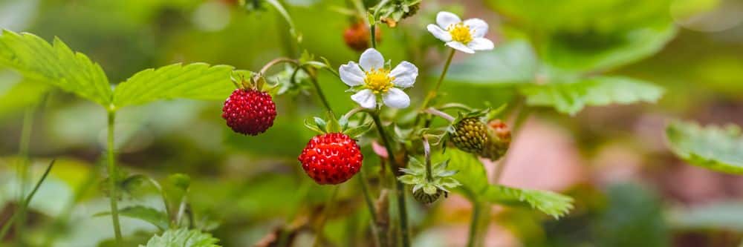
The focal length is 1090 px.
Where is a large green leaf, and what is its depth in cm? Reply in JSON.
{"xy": [591, 93], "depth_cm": 28.1}
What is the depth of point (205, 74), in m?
0.230
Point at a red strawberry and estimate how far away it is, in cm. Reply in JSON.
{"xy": [331, 158], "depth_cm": 20.9}
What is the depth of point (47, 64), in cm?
22.4
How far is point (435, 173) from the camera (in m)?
0.220
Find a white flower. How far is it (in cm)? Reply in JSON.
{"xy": [378, 80], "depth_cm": 21.8}
